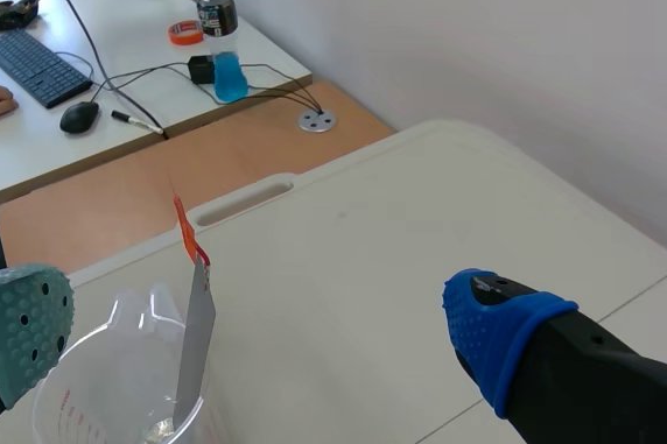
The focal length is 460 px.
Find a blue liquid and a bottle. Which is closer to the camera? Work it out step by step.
Blue liquid: at (230, 83), depth ≈ 91.5 cm
Bottle: at (222, 34), depth ≈ 82.7 cm
Comparison: 82.7 < 91.5
Closer to the camera: bottle
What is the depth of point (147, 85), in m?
0.982
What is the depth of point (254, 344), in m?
0.352
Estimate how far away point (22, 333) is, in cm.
9.4
